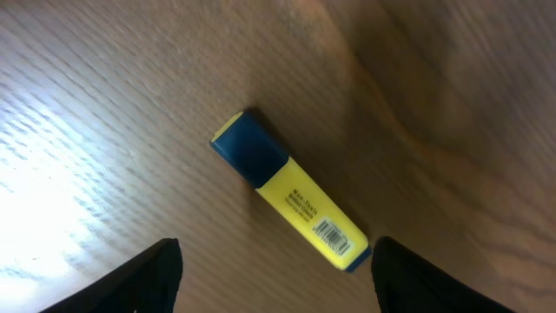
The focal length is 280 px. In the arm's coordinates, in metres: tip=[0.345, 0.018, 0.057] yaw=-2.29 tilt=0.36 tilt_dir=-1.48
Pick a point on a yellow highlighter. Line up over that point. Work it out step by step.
Yellow highlighter: pixel (291, 202)
Spot straight below the gripper: (245, 197)
Offset right in the image ≈ 0.022 m
Offset up in the image ≈ 0.001 m
Image right, in the arm's axes = (cos(yaw), sin(yaw)) = (cos(-2.29), sin(-2.29)) = (-0.659, -0.752)
Image up, in the arm's axes = (-sin(yaw), cos(yaw)) = (0.752, -0.659)
Move = offset right × image right + offset up × image up = 0.022 × (-0.659, -0.752) + 0.001 × (0.752, -0.659) = (-0.014, -0.017) m
Goal = tip + move = (0.345, 0.018) + (-0.014, -0.017) = (0.331, 0.001) m
Length of the move = √((-0.014)² + (-0.017)²) = 0.022 m
Lined up before moving (within 0.02 m)? 0.022 ≥ 0.02, so no
